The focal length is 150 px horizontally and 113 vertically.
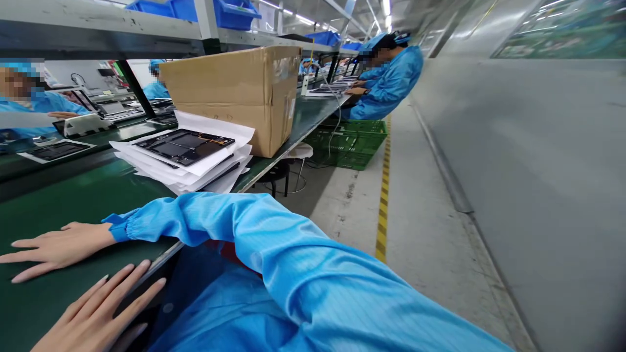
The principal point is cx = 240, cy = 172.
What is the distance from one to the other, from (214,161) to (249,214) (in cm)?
16.7

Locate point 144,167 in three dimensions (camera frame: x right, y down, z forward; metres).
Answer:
(-0.225, -0.014, 0.363)

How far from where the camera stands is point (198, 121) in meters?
0.465

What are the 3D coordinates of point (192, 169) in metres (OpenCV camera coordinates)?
(-0.095, -0.008, 0.310)

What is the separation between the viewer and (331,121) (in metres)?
1.531

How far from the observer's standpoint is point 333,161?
1.480m

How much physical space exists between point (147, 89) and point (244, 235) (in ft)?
6.391

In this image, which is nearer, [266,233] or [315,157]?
[266,233]

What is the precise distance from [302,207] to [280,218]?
1049mm

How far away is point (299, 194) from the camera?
4.052 feet

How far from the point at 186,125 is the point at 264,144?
0.879 feet

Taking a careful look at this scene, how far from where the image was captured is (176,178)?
0.313m

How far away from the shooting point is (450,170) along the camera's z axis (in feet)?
4.540

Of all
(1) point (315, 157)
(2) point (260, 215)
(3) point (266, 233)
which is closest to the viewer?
(3) point (266, 233)

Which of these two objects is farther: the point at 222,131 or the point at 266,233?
the point at 222,131

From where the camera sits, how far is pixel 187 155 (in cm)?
34.8

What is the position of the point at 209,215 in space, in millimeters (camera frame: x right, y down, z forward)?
(-46, 86, 232)

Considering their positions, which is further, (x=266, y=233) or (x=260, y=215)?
(x=260, y=215)

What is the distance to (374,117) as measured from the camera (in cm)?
147.5

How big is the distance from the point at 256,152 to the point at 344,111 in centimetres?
166.5

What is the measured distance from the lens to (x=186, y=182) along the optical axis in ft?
1.003

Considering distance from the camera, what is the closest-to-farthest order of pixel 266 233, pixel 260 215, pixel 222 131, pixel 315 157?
pixel 266 233 < pixel 260 215 < pixel 222 131 < pixel 315 157

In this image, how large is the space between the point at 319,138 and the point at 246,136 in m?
1.230
